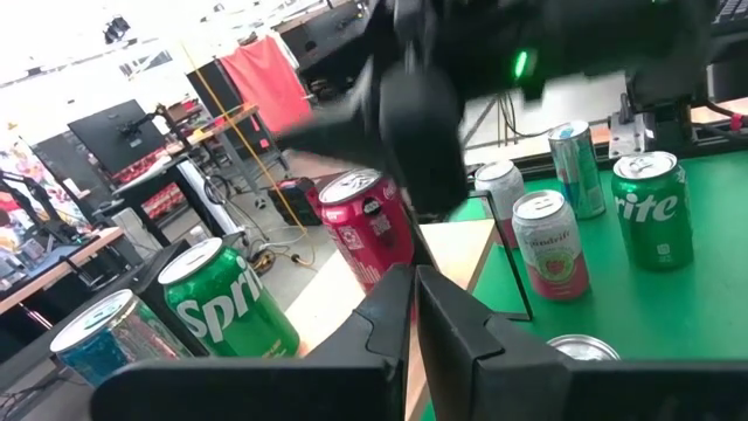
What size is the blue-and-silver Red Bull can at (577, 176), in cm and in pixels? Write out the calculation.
Actual span ~ 14.0 cm
Endpoints: (567, 123), (586, 217)
Span in the image = sqrt((586 - 567)**2 + (217 - 123)**2) = 96 px
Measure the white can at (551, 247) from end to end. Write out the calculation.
Actual span ~ 12.9 cm
Endpoints: (535, 192), (567, 298)
Span in the image = sqrt((567 - 535)**2 + (298 - 192)**2) = 111 px
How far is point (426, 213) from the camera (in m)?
0.167
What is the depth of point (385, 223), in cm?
26.9
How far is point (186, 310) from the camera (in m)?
0.278
